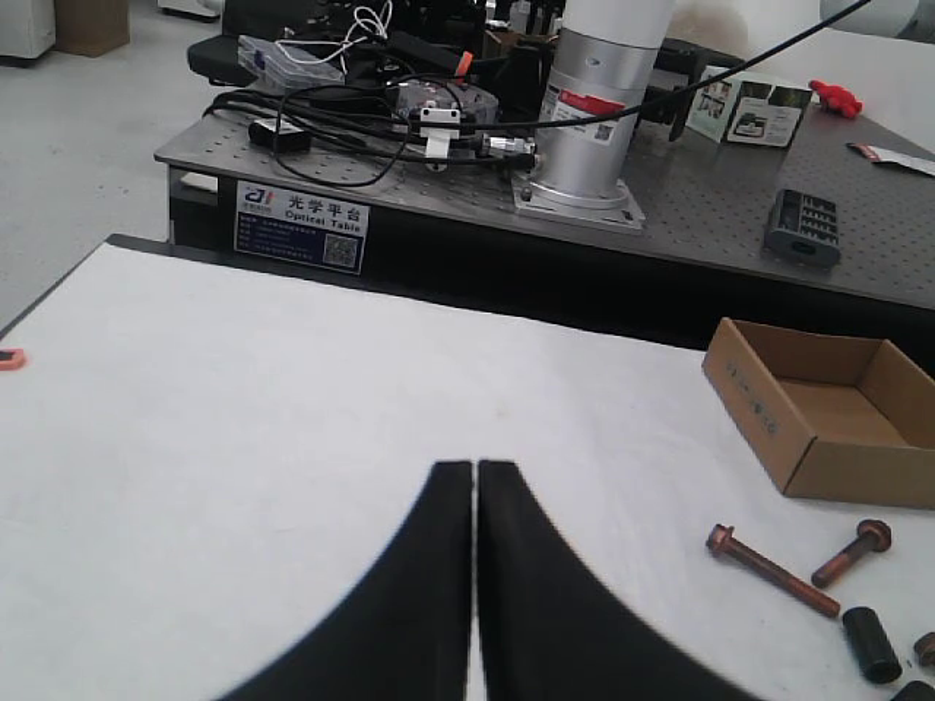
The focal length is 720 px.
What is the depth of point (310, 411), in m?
0.455
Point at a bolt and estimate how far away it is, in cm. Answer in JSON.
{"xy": [772, 568], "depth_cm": 40.2}
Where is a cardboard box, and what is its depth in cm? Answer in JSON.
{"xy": [823, 409], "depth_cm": 57.7}
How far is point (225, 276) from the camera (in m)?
0.577
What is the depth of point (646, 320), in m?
0.682
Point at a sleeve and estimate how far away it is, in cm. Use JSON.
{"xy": [872, 644], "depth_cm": 36.1}
